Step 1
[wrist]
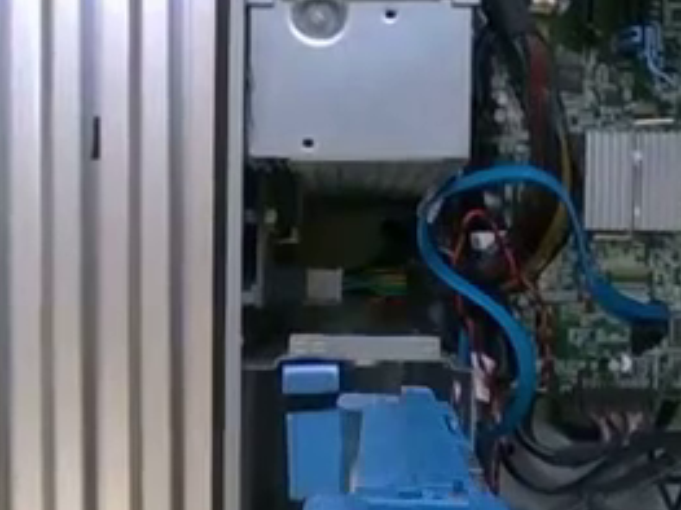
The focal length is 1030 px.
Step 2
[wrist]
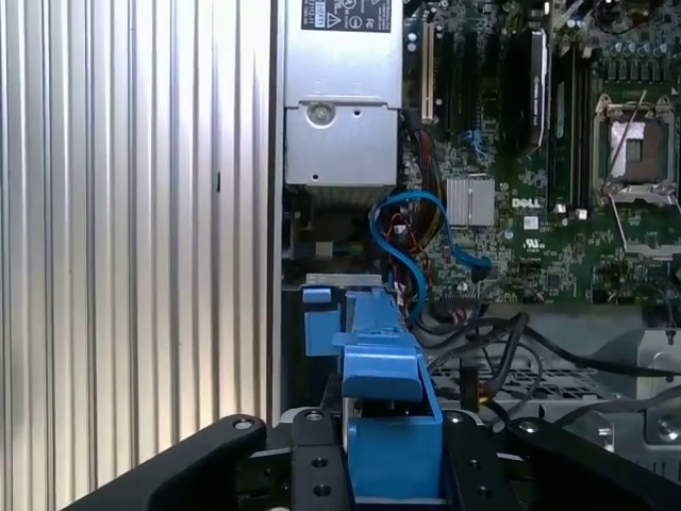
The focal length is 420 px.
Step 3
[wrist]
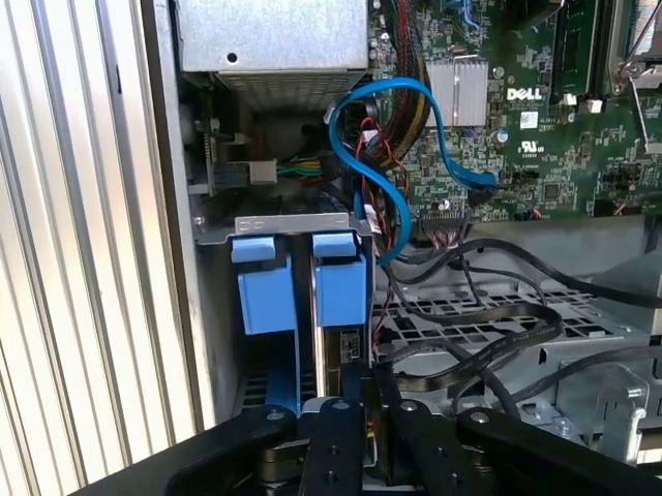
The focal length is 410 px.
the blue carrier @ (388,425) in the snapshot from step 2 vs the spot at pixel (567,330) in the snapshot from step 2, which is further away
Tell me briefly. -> My answer is the spot at pixel (567,330) in the snapshot from step 2.
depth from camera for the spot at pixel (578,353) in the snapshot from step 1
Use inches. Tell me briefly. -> About 17.1 in.
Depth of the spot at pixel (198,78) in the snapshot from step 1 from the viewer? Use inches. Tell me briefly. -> I'd estimate 17.9 in.
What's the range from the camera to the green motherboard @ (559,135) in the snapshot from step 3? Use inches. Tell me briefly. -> Roughly 11.9 in from the viewpoint.
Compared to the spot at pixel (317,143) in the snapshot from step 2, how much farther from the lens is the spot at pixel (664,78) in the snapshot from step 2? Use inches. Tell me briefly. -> By about 5.9 in.
